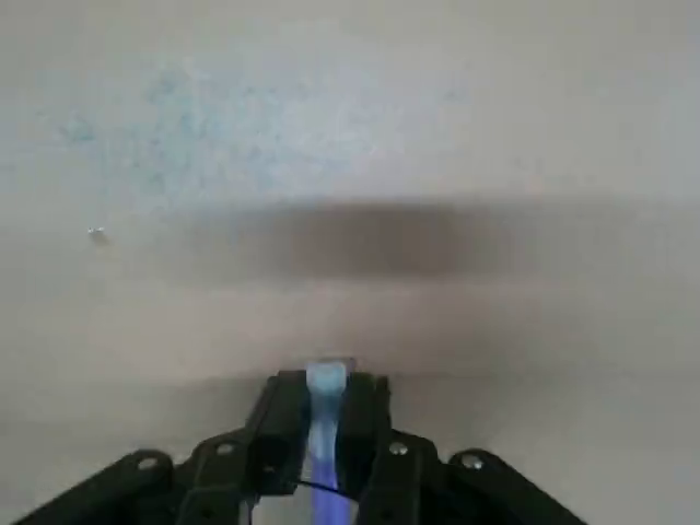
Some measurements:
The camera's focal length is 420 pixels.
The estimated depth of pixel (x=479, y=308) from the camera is 17 cm.
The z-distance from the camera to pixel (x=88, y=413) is 18 cm.
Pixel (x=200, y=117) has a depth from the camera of 16 cm.
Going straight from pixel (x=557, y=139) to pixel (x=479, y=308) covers 7 cm.
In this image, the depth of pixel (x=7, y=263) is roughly 17 cm.
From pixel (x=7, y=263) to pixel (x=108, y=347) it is 5 cm.
